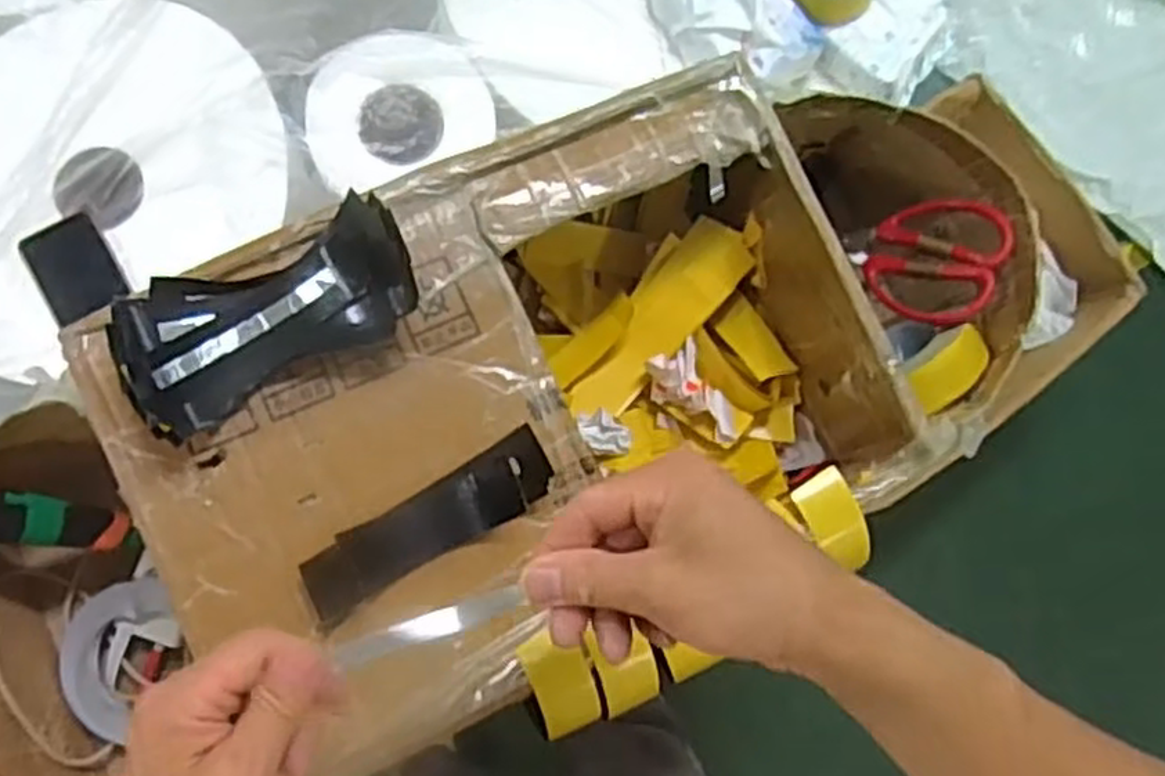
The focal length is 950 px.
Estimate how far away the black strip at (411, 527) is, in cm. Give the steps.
Edges: (309, 600), (547, 456)
Real size ~ 16.2 cm
Apparent size = sqrt((547 - 309)**2 + (600 - 456)**2) = 278 px
Distance from the camera = focal length * real size / apparent size = 950 * 16.2 / 278 = 55.4 cm
